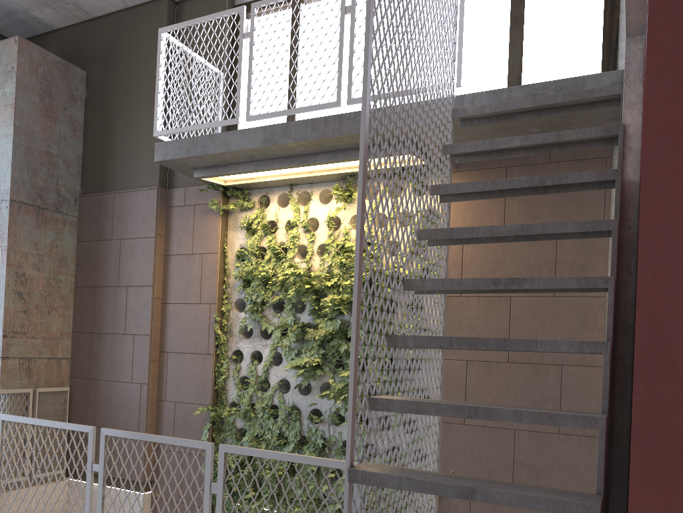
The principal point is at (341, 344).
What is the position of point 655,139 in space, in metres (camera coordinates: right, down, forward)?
(0.72, -0.47, 1.33)

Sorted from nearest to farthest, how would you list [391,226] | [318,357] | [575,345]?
[575,345]
[391,226]
[318,357]

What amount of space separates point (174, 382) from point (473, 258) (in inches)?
128

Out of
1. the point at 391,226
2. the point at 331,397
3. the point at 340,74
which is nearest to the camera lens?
the point at 391,226

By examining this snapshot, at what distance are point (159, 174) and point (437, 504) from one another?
14.4 feet

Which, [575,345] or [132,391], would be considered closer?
[575,345]

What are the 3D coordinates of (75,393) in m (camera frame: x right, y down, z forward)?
(-2.94, 0.54, 6.45)

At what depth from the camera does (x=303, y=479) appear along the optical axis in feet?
17.7

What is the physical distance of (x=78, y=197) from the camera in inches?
256

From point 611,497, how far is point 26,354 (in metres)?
5.56

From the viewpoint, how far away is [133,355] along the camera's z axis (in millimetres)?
6085

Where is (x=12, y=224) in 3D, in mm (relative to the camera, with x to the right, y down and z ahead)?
(-3285, -1202, 5837)

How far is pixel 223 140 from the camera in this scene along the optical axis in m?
4.71

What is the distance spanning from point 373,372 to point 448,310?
212cm

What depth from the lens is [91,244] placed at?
252 inches

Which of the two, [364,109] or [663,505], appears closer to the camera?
[663,505]

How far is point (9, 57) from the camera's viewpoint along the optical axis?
5874 millimetres

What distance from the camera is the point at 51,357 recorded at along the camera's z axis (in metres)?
6.28

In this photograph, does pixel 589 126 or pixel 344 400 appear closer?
pixel 589 126

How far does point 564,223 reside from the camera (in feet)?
9.29

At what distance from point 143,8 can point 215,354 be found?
3.77 m

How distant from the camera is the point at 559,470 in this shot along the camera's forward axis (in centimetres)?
427

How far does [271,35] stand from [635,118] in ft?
13.1
